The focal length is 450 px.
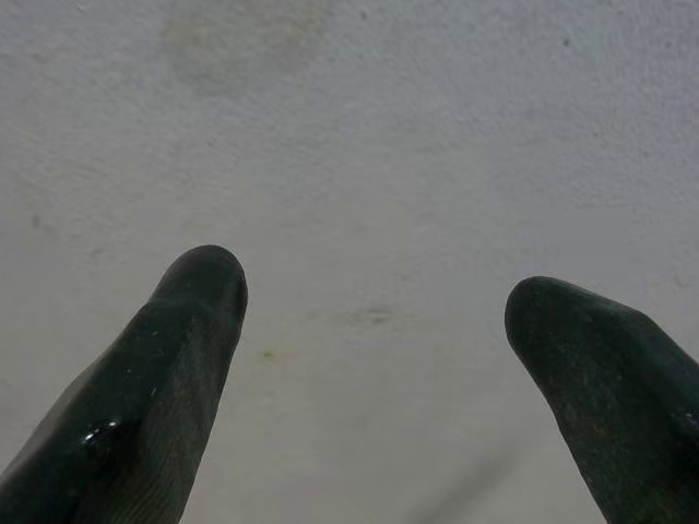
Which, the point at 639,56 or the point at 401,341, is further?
the point at 401,341

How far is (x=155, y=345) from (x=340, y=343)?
219 millimetres

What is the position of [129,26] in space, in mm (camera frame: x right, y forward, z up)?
(-85, 170, 87)

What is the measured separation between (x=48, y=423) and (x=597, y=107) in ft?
0.728

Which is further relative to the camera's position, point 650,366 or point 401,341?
point 401,341

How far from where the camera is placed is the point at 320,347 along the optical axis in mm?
280

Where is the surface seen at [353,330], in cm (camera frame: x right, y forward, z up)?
(0.1, 27.2, -4.6)

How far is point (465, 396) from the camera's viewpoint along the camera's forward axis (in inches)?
12.39

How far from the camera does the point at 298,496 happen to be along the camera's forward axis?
1.266ft

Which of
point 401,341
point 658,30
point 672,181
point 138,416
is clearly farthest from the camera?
point 401,341

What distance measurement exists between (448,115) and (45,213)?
0.646 ft

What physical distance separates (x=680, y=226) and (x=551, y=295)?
0.666 ft

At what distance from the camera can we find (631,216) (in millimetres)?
232

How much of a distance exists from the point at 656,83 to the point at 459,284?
13.1 cm

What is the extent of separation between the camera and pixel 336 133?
19.8 cm

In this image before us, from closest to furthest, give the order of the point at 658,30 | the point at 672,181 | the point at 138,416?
the point at 138,416
the point at 658,30
the point at 672,181

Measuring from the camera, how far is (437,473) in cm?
37.5

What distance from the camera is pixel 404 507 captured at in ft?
1.339

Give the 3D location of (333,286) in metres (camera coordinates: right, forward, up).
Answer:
(-0.010, 0.251, -0.018)

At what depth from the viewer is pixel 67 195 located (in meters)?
0.211

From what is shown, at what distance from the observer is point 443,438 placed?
345 mm

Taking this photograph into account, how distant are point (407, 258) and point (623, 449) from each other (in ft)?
0.580

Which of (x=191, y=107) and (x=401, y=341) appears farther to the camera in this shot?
(x=401, y=341)
